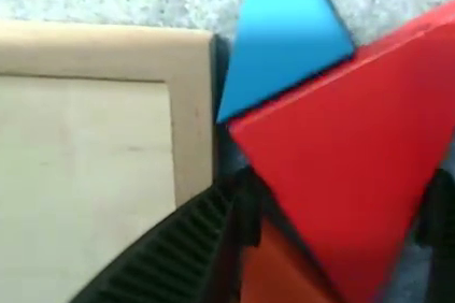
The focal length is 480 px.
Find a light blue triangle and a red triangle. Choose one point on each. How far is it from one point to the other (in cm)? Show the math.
Light blue triangle: at (293, 37), depth ~ 10.4 cm
Red triangle: at (347, 149), depth ~ 11.1 cm
Offset across the image ~ 2.8 cm
Depth offset = 11.1 - 10.4 = 0.7 cm
Total distance = sqrt(offset across the image**2 + depth offset**2) = sqrt(2.8**2 + 0.7**2) = 2.9 cm
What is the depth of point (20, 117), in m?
0.117
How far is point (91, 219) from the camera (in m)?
0.128
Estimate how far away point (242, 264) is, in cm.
12.1
